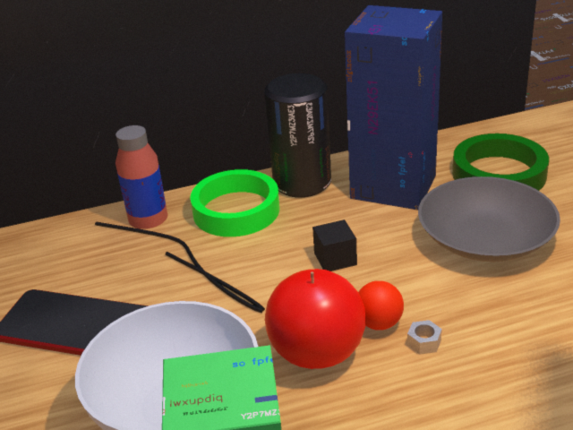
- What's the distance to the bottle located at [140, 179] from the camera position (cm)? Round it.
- 83 cm
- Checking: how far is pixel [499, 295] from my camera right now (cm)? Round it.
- 74 cm
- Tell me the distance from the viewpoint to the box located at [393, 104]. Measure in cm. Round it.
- 80 cm
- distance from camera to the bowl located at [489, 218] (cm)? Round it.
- 83 cm
